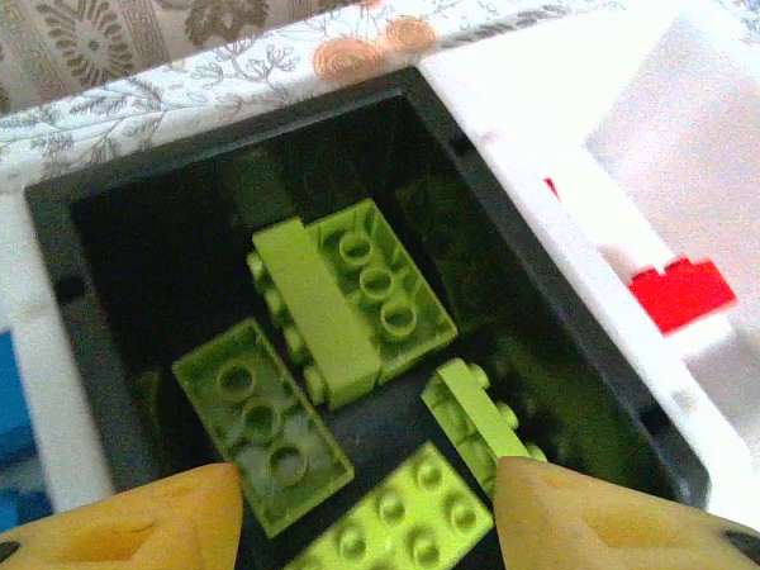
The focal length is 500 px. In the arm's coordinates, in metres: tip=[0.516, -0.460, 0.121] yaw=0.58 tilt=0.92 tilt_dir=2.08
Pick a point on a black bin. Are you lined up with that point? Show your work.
Black bin: at (57, 241)
Spot straight below the gripper: (347, 511)
Offset right in the image: about -0.077 m
Offset up in the image: about 0.058 m
Image right, in the arm's axes = (cos(yaw), sin(yaw)) = (cos(0.58), sin(0.58)) = (0.836, 0.548)
Image up, in the arm's axes = (-sin(yaw), cos(yaw)) = (-0.548, 0.836)
Move = offset right * image right + offset up * image up = -0.077 * (0.836, 0.548) + 0.058 * (-0.548, 0.836) = (-0.096, 0.006) m
Goal = tip + move = (0.516, -0.460) + (-0.096, 0.006) = (0.420, -0.454) m
Length of the move = sqrt((-0.096)^2 + 0.006^2) = 0.096 m
Lined up (within 0.02 m)? 0.096 >= 0.02, so no
